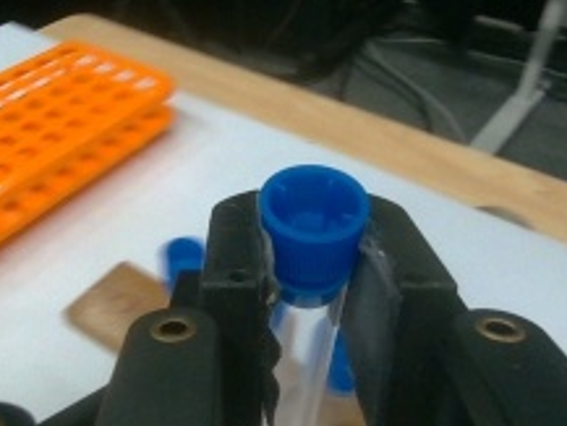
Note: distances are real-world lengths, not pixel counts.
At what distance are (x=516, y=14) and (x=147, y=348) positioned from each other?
2265 mm

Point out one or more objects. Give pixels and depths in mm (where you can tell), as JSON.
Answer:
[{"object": "wooden test-tube rack", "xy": [126, 301], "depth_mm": 226}, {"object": "blue screw cap", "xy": [314, 223]}]

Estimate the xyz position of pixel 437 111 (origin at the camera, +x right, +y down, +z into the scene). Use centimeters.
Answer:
(45.3, -30.2, 171.2)

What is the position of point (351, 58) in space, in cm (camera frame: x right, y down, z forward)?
(22.5, -51.8, 192.2)

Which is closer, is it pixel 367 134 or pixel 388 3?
pixel 367 134

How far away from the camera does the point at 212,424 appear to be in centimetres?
5.5

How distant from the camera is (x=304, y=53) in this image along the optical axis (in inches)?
67.44

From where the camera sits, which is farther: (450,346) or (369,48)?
(369,48)

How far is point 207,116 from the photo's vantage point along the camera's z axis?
485 millimetres

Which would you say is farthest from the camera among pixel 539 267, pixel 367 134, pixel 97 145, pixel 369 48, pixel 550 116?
pixel 369 48

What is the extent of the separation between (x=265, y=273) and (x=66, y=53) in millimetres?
456

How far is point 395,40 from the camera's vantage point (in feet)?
6.693

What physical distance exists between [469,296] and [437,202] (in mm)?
86

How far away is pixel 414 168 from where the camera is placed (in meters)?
0.475

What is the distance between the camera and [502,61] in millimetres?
1945

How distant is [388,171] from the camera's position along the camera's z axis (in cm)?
47.2

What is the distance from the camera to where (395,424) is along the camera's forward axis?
0.267 ft
